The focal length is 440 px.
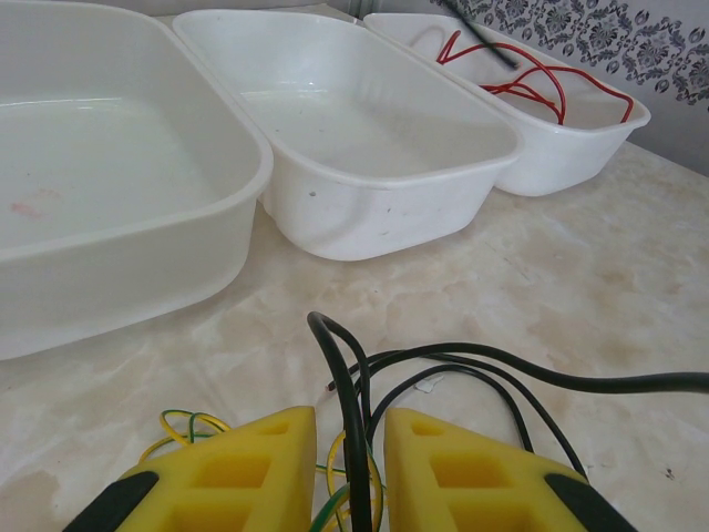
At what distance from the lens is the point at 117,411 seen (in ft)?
0.541

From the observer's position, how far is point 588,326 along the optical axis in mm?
248

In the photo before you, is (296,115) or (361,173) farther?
(296,115)

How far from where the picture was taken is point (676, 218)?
365 mm

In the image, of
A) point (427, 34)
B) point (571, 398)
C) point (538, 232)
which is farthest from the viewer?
point (427, 34)

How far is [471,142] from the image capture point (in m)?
0.298

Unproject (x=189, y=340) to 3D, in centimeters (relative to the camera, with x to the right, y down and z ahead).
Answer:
(-7.0, 3.2, 19.3)

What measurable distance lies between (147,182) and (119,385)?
13.8cm

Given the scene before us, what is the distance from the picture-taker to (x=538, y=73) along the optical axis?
16.73 inches

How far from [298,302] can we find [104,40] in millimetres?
240

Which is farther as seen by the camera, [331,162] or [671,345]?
[331,162]

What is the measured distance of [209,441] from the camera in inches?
2.91

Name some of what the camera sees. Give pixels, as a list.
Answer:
- upright black cable (338, 366)

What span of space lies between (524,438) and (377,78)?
0.977 feet

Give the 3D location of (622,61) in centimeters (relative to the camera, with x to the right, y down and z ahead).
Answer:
(33.4, -25.3, 52.3)

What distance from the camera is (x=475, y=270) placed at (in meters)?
0.265

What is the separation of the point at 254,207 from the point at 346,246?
0.205 feet

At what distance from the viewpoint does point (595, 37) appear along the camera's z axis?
0.531m
